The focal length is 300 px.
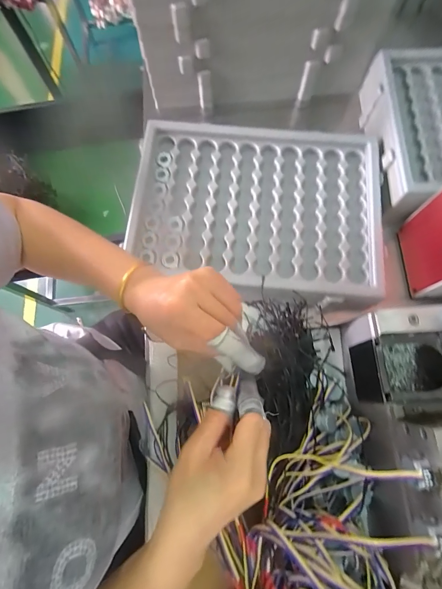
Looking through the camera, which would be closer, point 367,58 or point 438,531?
point 438,531

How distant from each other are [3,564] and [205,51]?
655mm

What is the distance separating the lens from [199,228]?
482 millimetres

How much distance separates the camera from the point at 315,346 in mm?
404

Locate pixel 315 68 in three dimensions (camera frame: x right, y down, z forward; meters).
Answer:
(0.174, -0.415, 0.553)

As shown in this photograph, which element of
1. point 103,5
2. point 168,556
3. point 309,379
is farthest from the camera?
point 103,5

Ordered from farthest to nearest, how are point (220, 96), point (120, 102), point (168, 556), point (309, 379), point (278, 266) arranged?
point (120, 102), point (220, 96), point (278, 266), point (309, 379), point (168, 556)

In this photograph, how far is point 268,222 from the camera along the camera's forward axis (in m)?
0.486

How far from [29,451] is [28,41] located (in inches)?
54.04

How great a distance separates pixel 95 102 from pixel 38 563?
1273 mm

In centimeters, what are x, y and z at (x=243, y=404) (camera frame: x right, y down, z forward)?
(1.8, 8.6, 23.4)

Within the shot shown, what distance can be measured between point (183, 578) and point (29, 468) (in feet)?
0.447

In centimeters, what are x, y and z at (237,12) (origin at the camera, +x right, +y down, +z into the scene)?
(2.5, -42.4, 45.1)

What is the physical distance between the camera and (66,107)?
1.060 meters

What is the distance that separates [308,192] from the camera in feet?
1.641

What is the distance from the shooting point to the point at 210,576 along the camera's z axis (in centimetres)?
39.1

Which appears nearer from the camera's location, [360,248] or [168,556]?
[168,556]

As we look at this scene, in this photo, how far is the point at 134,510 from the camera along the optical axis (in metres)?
0.377

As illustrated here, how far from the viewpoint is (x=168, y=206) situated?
0.495m

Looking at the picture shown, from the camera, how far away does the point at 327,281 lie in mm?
448

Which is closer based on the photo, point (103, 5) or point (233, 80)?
point (233, 80)

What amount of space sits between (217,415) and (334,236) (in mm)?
364

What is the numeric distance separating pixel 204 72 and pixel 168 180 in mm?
215
